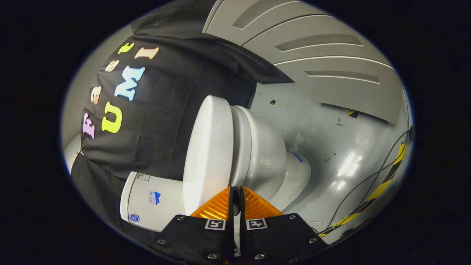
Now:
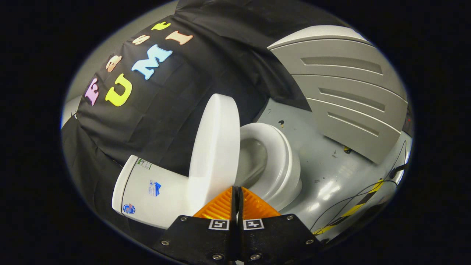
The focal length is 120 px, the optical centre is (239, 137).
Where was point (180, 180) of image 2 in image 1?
[178, 186]
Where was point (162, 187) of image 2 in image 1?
[162, 195]
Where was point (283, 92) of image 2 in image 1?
[266, 72]
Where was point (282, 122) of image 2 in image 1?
[273, 102]
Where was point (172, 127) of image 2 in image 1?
[169, 137]
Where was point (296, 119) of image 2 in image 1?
[286, 94]
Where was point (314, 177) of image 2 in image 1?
[322, 156]
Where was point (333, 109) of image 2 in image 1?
[308, 67]
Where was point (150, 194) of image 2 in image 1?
[151, 203]
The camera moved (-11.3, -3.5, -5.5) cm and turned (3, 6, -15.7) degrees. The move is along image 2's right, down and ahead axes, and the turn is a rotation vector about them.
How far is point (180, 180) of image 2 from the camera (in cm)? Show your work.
Match in image 1: (178, 186)
Lens distortion: too large to triangulate
Depth by eye: about 47.4 cm
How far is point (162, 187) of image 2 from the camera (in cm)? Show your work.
Match in image 1: (162, 195)
Lens distortion: too large to triangulate
Depth by eye: about 37.1 cm
